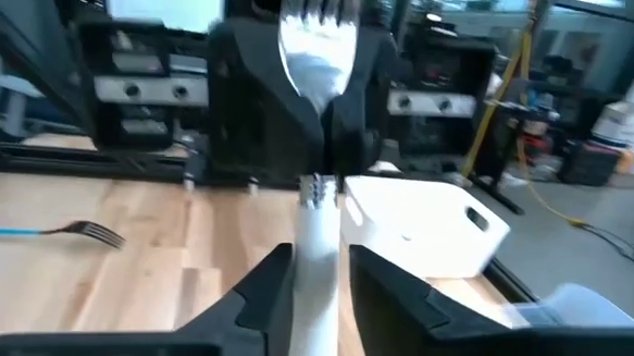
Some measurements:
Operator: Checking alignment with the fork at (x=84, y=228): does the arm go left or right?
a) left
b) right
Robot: a
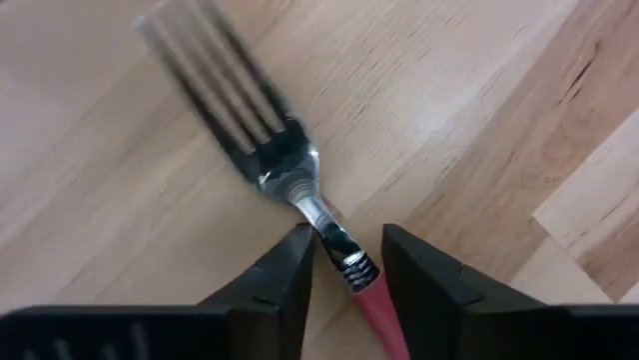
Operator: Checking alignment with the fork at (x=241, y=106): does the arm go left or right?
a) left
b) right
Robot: a
